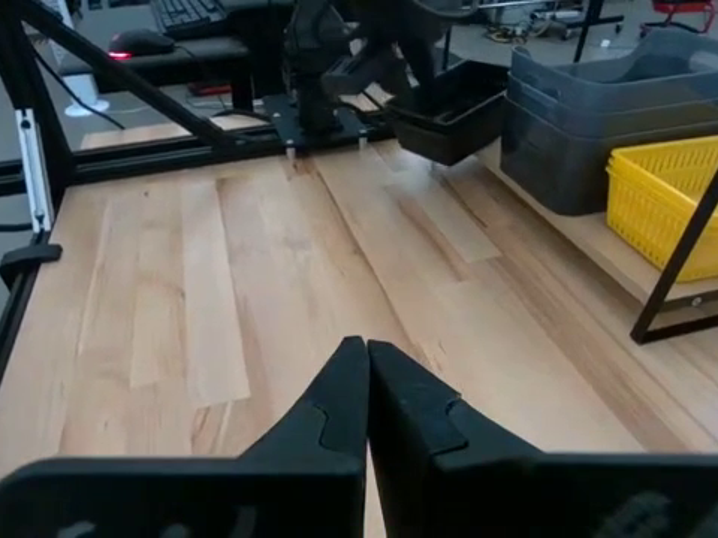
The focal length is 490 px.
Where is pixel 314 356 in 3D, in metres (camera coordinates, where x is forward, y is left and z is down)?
(0.397, 0.037, 0.072)

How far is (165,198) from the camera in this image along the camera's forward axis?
59.8 centimetres

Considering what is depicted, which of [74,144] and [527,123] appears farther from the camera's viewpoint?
[74,144]

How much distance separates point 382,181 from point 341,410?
57.7cm

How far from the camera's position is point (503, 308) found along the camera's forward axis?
0.445 meters

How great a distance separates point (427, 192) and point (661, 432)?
14.11 inches

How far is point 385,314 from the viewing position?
0.437 metres

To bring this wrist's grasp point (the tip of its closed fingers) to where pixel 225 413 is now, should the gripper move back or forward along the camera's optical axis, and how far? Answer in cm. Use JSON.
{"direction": "forward", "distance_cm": 24.3}

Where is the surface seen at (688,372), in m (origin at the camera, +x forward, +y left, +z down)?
(0.391, -0.255, 0.081)

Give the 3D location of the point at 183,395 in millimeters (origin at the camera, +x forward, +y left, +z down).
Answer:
(363, 136, 98)

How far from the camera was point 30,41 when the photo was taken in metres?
0.529

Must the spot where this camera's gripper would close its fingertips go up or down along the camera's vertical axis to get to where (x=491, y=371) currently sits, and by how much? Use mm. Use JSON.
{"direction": "down", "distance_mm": 61}

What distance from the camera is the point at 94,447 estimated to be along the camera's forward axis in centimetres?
32.6

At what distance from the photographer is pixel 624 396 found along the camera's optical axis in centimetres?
37.2

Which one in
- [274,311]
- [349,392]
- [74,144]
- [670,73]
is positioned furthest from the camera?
[74,144]

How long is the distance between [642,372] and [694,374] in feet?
0.128

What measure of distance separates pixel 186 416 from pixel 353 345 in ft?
0.969

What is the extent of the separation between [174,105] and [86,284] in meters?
0.273

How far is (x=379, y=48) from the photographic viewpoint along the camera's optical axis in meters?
0.483

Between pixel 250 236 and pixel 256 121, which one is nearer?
pixel 250 236

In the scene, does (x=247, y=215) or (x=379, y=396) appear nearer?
(x=379, y=396)

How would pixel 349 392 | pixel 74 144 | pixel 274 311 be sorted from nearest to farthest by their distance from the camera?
1. pixel 349 392
2. pixel 274 311
3. pixel 74 144

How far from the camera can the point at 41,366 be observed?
14.98 inches

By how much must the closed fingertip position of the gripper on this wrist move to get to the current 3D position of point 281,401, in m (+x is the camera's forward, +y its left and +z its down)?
(0.252, 0.061, 0.081)

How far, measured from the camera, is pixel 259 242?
20.62 inches

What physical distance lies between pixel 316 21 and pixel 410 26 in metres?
0.188

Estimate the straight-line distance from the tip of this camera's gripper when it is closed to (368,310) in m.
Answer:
0.333
